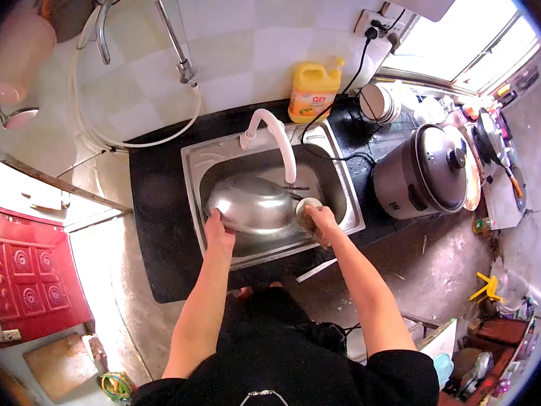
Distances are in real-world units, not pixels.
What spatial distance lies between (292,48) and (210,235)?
51.3 cm

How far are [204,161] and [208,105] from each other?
7.26 inches

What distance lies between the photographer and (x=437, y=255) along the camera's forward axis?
1.28 metres

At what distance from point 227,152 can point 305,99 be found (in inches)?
11.61

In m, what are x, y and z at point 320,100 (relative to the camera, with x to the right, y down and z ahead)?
(0.153, -0.312, 0.567)

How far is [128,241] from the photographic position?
3.869ft

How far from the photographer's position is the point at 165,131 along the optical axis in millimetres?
572

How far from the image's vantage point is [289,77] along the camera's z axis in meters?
0.51

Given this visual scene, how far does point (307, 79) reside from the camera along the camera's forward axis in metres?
0.51

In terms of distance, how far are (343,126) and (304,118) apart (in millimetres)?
187

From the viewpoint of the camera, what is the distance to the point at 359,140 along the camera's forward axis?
70.5cm

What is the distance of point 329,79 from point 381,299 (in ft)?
1.89

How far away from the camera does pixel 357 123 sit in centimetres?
71.5

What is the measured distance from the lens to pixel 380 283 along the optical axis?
0.34 metres

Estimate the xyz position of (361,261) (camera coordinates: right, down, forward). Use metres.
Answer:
(0.189, 0.121, 0.387)

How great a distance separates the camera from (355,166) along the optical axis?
2.209 ft

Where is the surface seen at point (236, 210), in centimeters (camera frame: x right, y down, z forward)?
(-8.7, 1.8, 52.2)
